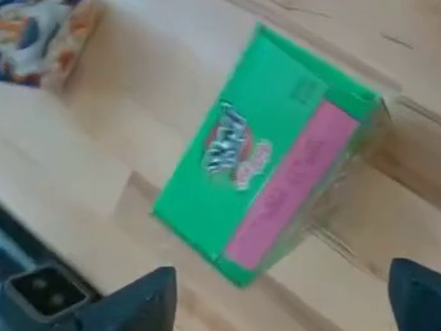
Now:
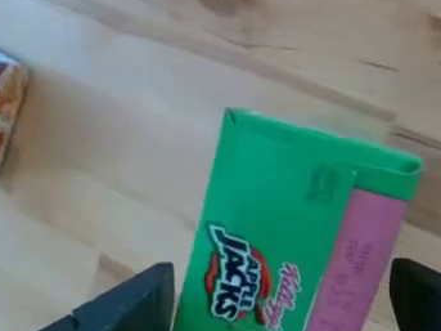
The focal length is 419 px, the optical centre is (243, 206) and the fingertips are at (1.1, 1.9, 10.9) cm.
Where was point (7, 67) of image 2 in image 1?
out of view
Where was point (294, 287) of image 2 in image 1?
[263, 158]
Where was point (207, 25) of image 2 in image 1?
out of view
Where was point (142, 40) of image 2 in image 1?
out of view
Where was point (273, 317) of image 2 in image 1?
[243, 176]
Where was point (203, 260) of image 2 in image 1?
[208, 131]
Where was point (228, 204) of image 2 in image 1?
[239, 90]
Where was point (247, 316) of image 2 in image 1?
[226, 171]
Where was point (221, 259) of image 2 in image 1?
[221, 127]
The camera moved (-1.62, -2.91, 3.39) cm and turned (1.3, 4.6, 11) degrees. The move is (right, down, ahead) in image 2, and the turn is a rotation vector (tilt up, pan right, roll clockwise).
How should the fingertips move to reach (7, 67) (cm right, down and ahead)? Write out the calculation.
In image 1: out of view, so can't triangulate
Depth by eye ≈ 22.3 cm
Right of the camera = (x − centre x) × depth ÷ focal length = (7 − 243) × 22.3 ÷ 419 = -12.6 cm
Down from the camera = (y − centre y) × depth ÷ focal length = (67 − 206) × 22.3 ÷ 419 = -7.4 cm
From the fingertips = (right, down, depth) − fingertips = (-12.6, -7.4, 22.3) − (1.1, 1.9, 10.9) = (-13.7, -9.3, 11.4) cm
Between the fingers? no
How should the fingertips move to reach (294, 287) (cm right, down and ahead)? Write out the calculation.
In image 1: (263, 158)
Lens distortion: small
Corrected for the turn = (263, 158) rotated by (-1.3, -4.6, -11) degrees = (221, 168)
Shift in y = 168 − 287 = -119 px
Pixels from centre = 168 − 206 = -38 px
Depth = (focal length × move down − pixels from centre × move ahead) ÷ shift = (419 × (-2.91) − (-38) × 3.39) ÷ (-119) = (-1219.29 − (-128.82)) ÷ (-119) = -1090.47 ÷ (-119) = 9.2 cm
Right of the camera = (x − centre x) × depth ÷ focal length = (294 − 243) × 9.2 ÷ 419 = 1.1 cm
Down from the camera = (y − centre y) × depth ÷ focal length = (287 − 206) × 9.2 ÷ 419 = 1.8 cm
From the fingertips = (right, down, depth) − fingertips = (1.1, 1.8, 9.2) − (1.1, 1.9, 10.9) = (0.0, -0.1, -1.7) cm
Between the fingers? yes
